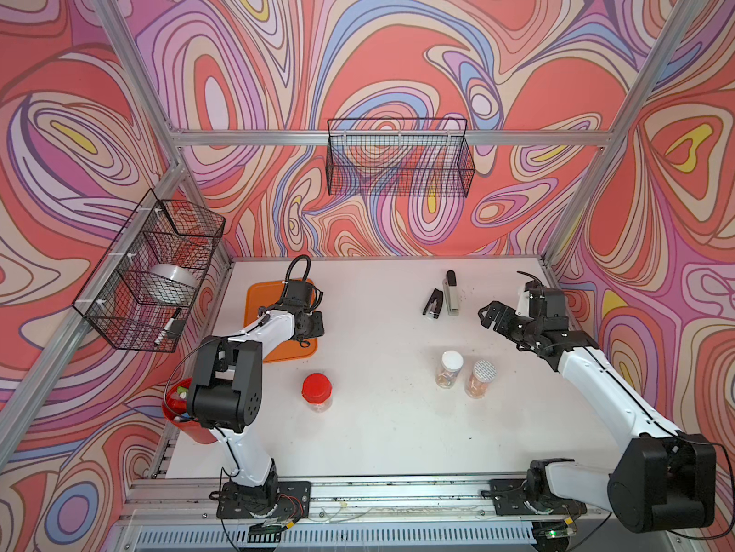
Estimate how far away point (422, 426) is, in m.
0.860
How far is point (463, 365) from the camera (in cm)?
83.4
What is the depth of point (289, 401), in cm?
90.3
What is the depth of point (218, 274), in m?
1.226
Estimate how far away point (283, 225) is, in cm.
115.6
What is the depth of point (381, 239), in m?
1.215
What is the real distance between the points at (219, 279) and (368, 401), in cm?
71.3
